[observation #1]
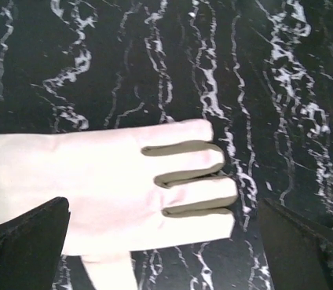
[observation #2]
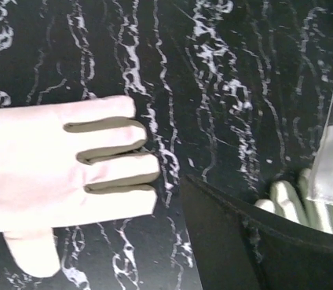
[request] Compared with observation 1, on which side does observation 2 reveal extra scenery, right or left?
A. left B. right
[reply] B.
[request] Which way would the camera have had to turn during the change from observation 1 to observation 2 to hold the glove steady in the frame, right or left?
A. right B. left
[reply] B.
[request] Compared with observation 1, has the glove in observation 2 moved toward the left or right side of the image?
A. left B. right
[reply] A.
